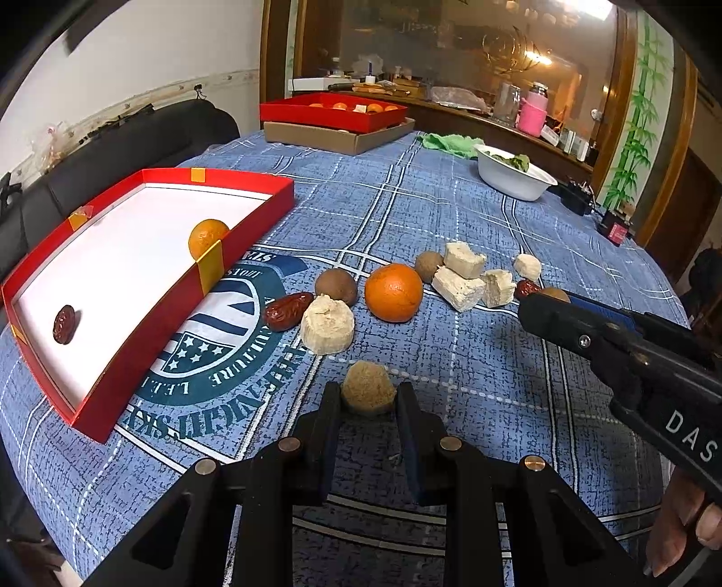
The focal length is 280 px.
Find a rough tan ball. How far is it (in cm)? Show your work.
Position in the image: (368, 391)
Endpoints: (362, 414), (374, 362)
Size in the image = sqrt((374 - 362)**2 + (414 - 362)**2) = 53 px
Actual size ~ 2.3 cm
Depth = focal length * actual size / size in the image = 280 * 2.3 / 53 = 12.2 cm
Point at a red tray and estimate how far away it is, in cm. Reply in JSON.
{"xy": [149, 312], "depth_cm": 11.6}
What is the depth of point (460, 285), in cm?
16.3
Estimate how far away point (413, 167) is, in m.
0.366
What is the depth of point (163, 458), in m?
0.094
